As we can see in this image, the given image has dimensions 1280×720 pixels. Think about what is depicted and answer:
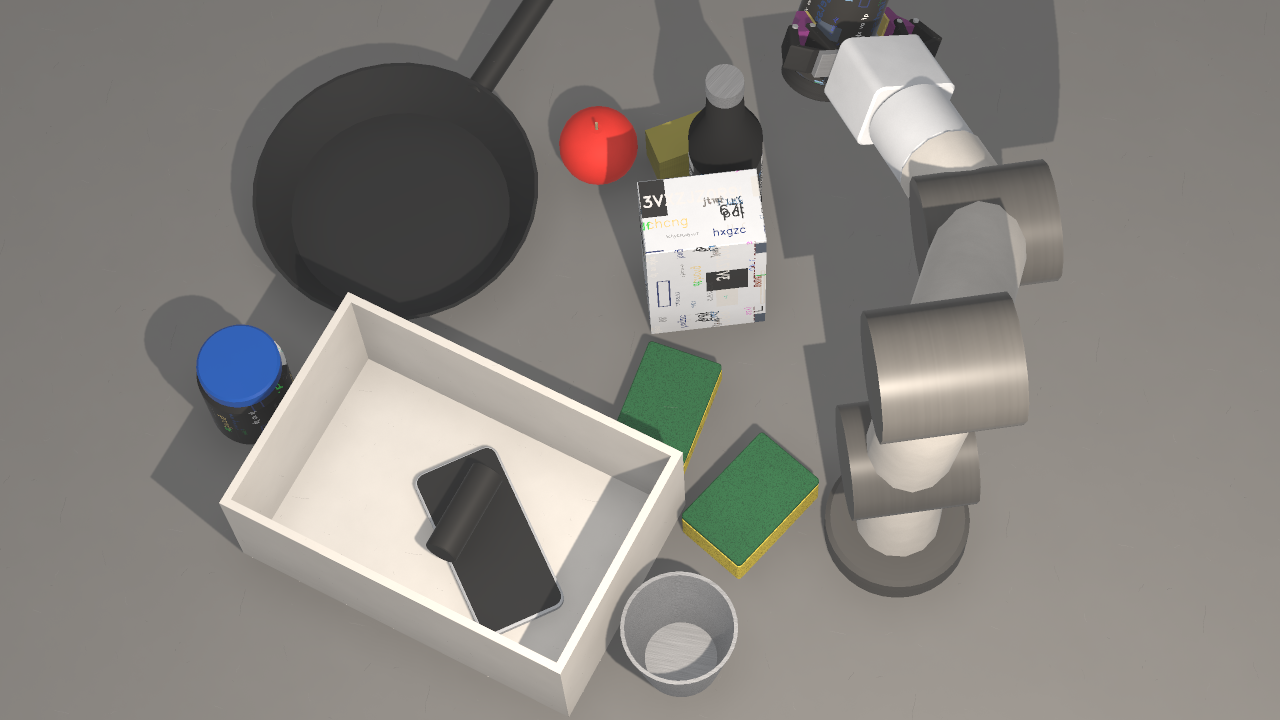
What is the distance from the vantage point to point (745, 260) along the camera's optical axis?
229.2 centimetres

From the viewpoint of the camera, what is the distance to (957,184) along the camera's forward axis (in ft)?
6.725

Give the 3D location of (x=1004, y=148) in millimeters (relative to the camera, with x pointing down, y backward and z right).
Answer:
(-180, -2464, 311)

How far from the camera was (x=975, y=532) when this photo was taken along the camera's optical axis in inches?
91.84

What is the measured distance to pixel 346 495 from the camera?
2359 mm

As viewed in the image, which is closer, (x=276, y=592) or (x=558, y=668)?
(x=558, y=668)

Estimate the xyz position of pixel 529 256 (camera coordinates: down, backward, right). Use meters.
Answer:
(-0.087, -2.439, -0.093)

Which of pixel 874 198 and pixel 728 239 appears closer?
pixel 728 239

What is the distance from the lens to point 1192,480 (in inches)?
92.28

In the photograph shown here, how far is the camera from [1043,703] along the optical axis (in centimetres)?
227.7

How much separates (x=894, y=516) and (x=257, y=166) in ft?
2.063

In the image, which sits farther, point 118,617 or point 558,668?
point 118,617

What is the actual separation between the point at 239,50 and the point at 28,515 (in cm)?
45.4

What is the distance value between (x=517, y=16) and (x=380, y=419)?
368mm

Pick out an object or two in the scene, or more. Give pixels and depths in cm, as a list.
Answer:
- sponge (750, 505): 230.6 cm
- cup (679, 632): 230.4 cm

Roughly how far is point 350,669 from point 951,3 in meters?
0.780

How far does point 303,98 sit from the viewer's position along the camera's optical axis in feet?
8.048

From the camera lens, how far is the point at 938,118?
2108 millimetres
